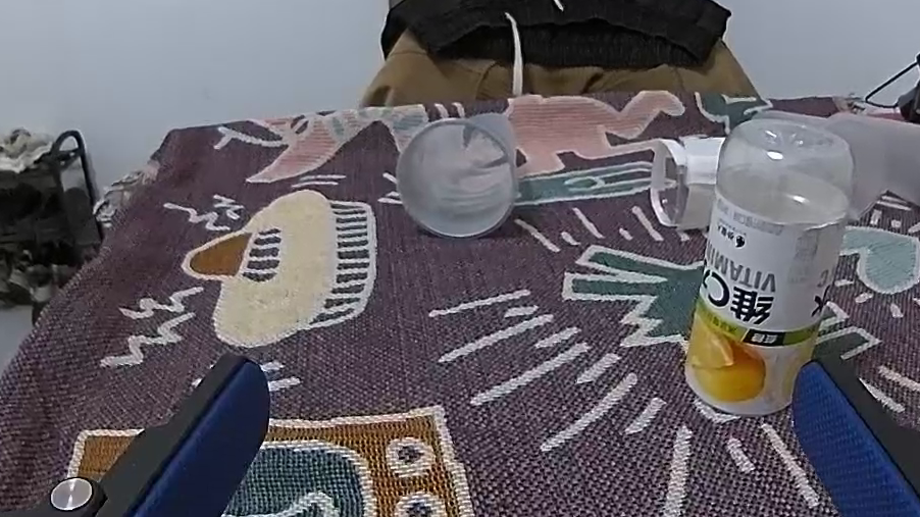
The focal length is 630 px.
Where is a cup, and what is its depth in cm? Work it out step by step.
Location: (456, 168)
Edges: (452, 119), (463, 238)
Size in pixels = sqrt((463 - 452)^2 + (238 - 119)^2) = 120 px
Actual size ≈ 8.5 cm
Depth = focal length * actual size / size in pixels = 630 * 8.5 / 120 = 44.6 cm
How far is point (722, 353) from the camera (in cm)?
26.6
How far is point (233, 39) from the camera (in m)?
1.673
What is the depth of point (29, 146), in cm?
141.1
